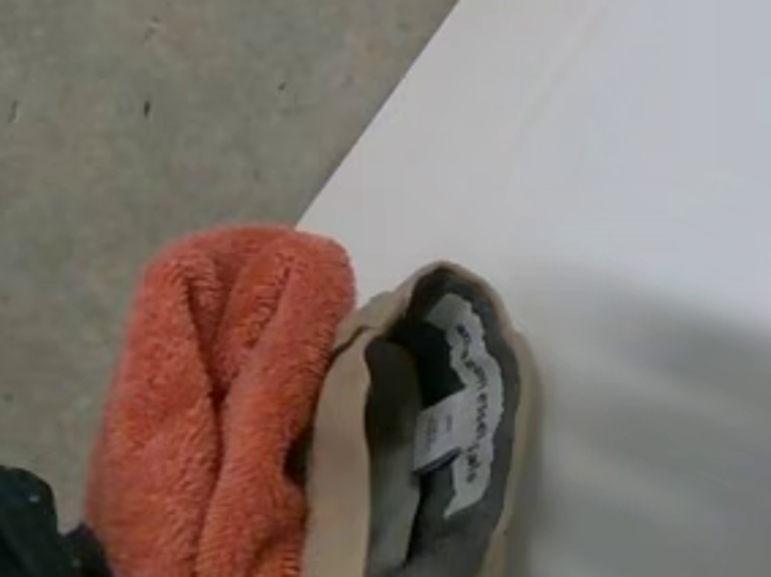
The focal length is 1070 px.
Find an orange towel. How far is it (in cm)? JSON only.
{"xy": [194, 496], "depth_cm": 27.8}
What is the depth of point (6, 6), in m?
0.514
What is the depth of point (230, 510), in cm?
27.5
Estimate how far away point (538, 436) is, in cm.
27.5
